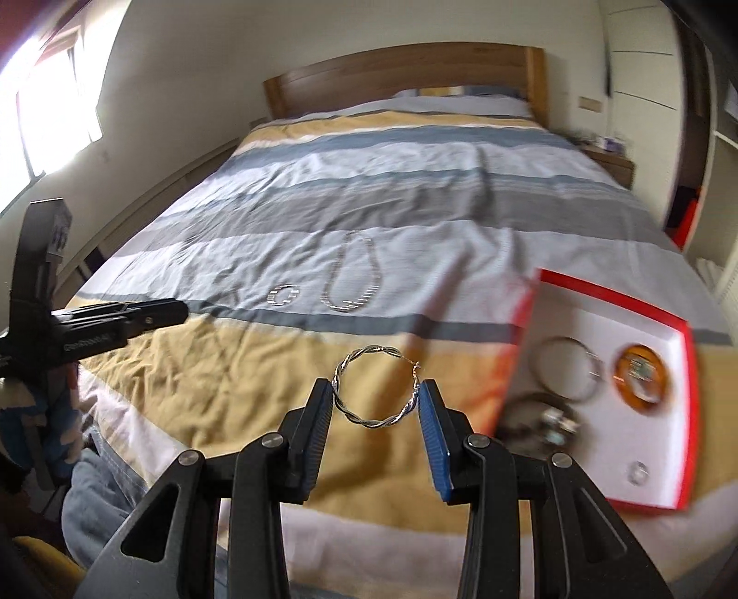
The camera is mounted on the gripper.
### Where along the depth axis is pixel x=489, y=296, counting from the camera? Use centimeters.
approx. 29.4 centimeters

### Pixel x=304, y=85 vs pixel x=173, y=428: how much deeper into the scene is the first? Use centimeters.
approx. 118.4 centimeters

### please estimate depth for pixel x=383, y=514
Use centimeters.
approx. 17.2 centimeters

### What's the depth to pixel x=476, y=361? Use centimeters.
approx. 24.9 centimeters

